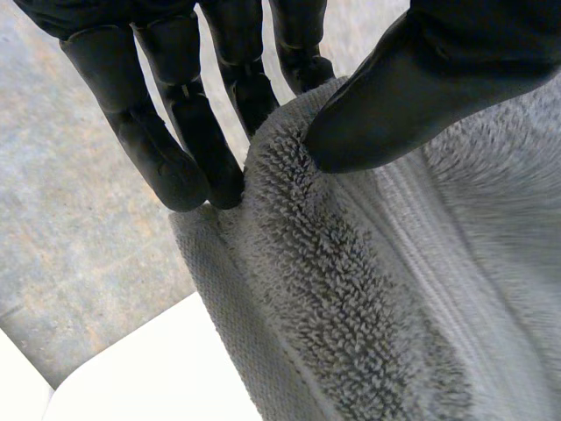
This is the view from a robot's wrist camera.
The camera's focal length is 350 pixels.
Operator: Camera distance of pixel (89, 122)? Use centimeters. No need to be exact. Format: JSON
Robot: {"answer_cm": 54}
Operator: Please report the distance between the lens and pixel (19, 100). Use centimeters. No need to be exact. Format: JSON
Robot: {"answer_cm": 51}
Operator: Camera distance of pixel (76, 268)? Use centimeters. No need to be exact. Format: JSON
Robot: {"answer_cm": 56}
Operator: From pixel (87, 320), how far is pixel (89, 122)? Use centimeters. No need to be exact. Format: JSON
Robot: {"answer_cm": 33}
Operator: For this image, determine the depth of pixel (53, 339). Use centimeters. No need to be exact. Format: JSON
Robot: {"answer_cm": 56}
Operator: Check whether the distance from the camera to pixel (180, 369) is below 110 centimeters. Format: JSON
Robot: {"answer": true}
